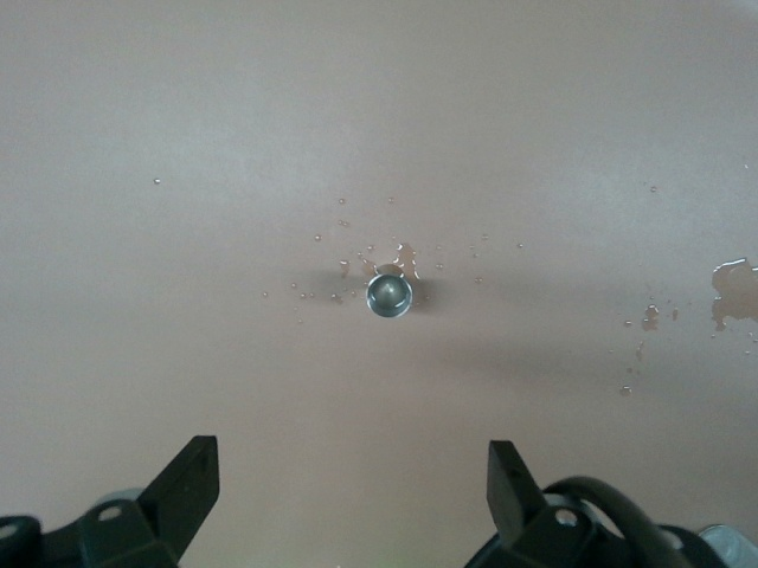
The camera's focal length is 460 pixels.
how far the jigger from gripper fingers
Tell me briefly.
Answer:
Around 32.5cm to the jigger.
